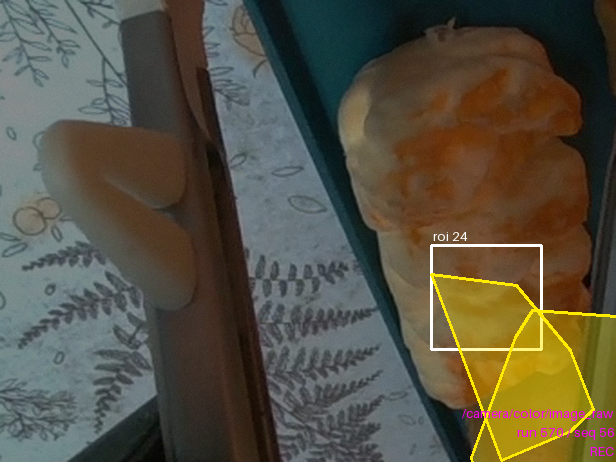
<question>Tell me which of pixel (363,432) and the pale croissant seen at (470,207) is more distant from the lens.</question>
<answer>I'd go with pixel (363,432).</answer>
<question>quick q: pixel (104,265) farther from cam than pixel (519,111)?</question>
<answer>Yes.</answer>
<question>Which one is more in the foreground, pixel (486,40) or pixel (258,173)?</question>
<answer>It's pixel (486,40).</answer>
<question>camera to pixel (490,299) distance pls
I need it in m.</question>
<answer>0.19 metres.</answer>
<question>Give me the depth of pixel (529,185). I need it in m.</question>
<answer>I'd estimate 0.17 metres.</answer>
